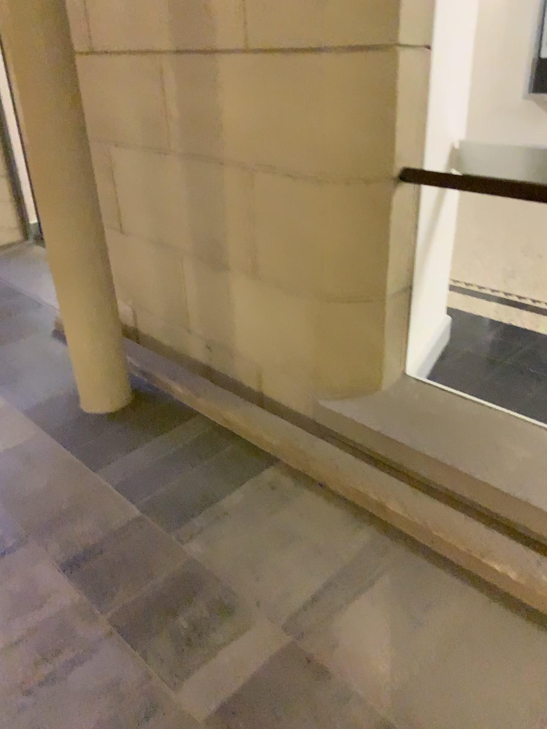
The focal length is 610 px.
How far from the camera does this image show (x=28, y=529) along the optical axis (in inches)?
76.0

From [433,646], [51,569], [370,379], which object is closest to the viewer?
[433,646]

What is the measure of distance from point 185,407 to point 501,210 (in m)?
2.95

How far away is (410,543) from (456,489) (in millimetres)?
272

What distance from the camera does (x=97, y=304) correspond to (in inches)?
92.3

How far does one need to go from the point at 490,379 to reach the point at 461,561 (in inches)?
45.1

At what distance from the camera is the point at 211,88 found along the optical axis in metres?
2.19

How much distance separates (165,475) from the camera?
84.3 inches

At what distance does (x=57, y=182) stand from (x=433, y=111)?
4.23 ft

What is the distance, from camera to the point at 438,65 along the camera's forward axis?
196 cm

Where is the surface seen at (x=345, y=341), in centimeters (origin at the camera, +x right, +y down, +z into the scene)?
(27, -5, 224)

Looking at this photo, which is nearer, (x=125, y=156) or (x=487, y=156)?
(x=487, y=156)

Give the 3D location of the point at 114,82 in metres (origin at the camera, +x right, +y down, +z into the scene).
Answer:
(-0.68, -1.18, 2.61)

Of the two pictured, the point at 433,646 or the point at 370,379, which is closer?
the point at 433,646

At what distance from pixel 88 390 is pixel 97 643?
3.79ft

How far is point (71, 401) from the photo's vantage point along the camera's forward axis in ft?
8.52

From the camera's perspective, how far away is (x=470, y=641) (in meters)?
1.52

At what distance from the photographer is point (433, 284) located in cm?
235

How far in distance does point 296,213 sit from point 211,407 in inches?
32.8

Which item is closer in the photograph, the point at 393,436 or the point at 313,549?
the point at 313,549

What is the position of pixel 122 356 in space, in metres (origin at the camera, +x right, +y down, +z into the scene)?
(-0.68, 0.00, 2.76)

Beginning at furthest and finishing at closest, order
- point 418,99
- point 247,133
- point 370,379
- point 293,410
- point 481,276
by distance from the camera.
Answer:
1. point 481,276
2. point 293,410
3. point 370,379
4. point 247,133
5. point 418,99

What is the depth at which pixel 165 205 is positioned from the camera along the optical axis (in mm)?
2648
